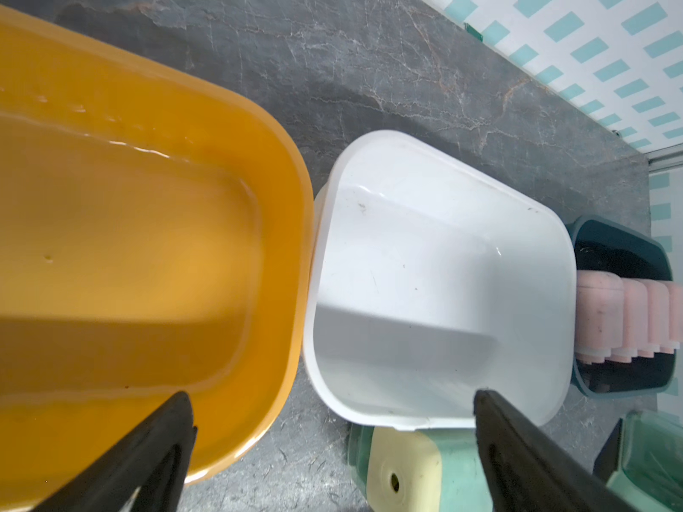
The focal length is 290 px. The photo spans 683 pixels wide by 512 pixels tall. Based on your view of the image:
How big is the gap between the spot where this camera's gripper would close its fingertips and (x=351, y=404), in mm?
69

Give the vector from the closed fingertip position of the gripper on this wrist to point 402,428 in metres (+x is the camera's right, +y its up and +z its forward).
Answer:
(0.039, -0.045, 0.072)

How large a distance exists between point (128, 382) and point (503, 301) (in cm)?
31.2

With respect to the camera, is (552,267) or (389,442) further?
(552,267)

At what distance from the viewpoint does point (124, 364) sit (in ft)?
0.52

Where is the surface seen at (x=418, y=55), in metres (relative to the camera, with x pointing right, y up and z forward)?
(0.076, 0.186, 0.282)

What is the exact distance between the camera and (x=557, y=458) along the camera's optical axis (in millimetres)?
66

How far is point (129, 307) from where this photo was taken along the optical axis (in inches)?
6.26

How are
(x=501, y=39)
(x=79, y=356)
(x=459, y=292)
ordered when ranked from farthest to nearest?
(x=501, y=39), (x=459, y=292), (x=79, y=356)

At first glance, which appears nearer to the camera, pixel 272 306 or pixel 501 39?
pixel 272 306

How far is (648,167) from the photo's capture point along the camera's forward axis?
58.0 cm

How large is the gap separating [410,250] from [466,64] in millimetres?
215

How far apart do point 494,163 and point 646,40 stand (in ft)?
0.80

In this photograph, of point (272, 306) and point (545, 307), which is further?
point (545, 307)

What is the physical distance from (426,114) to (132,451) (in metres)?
0.31

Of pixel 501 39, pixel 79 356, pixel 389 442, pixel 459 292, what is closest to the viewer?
pixel 79 356

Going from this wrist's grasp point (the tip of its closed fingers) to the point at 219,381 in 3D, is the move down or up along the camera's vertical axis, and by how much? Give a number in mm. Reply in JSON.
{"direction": "down", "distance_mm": 24}

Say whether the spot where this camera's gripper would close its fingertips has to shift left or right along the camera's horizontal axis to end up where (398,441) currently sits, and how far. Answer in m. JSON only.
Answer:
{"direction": "right", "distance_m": 0.037}

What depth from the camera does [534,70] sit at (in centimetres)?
40.8

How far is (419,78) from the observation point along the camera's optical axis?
0.919ft

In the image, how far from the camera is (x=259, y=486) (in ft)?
0.63

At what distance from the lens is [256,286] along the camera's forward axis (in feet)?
0.63

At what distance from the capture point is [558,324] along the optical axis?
0.25 m

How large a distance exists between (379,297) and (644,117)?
58.0cm

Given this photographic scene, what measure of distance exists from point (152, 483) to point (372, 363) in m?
0.17

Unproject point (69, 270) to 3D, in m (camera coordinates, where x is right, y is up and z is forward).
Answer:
(-0.146, -0.007, 0.147)

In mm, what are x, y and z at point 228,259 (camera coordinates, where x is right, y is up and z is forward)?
(-75, -2, 186)
